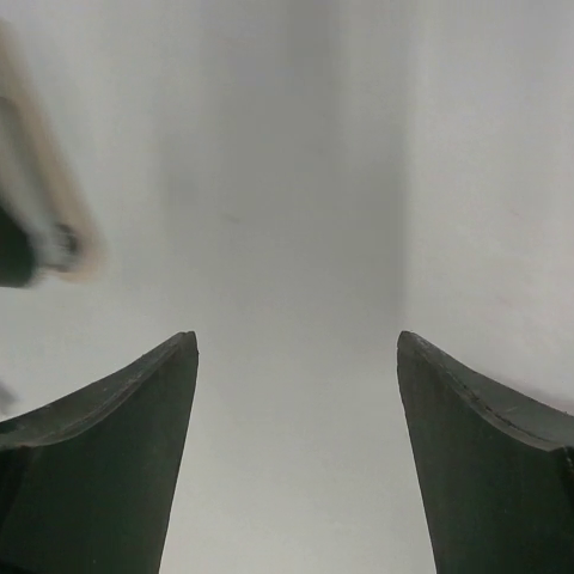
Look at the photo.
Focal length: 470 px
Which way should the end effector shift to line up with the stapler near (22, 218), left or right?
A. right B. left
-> B. left
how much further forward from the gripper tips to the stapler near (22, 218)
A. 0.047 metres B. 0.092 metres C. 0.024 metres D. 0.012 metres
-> B. 0.092 metres
